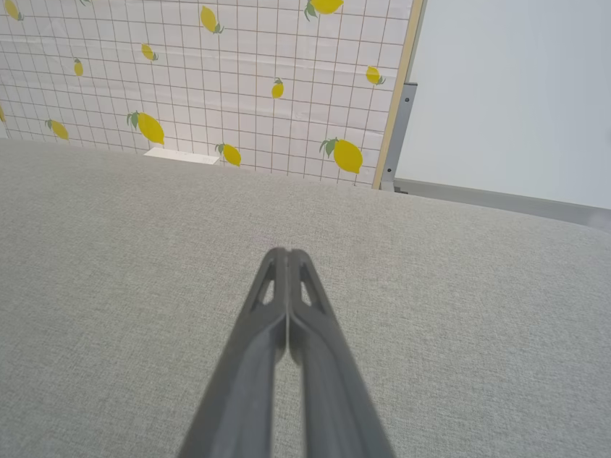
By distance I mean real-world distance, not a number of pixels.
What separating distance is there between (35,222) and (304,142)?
71.6cm

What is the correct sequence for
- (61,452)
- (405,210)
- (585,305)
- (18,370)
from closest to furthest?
(61,452) → (18,370) → (585,305) → (405,210)

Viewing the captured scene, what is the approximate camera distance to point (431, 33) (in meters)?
0.89

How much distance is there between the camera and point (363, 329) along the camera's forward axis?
0.28m

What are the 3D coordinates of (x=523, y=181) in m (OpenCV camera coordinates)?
(0.620, -0.134, 1.070)

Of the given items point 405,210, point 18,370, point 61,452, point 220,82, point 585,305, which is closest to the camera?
point 61,452

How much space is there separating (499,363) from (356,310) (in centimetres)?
10.8

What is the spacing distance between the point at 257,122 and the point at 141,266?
0.73 metres

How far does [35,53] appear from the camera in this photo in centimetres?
94.7

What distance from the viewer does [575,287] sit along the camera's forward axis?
14.23 inches

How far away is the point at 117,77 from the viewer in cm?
95.2

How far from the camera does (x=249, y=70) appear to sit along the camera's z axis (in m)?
0.89

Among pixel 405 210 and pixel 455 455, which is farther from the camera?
pixel 405 210

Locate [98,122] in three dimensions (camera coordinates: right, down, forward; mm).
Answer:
(-631, -327, 1043)

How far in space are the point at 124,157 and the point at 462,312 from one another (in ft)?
1.59

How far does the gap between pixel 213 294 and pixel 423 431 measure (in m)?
0.18

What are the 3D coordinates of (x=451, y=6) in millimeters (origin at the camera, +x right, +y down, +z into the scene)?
(341, -522, 854)

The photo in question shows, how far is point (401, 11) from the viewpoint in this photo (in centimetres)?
77.4

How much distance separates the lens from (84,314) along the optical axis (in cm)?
26.8

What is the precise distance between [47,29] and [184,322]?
107.7 cm

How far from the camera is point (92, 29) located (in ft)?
2.91

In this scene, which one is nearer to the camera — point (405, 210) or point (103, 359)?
point (103, 359)
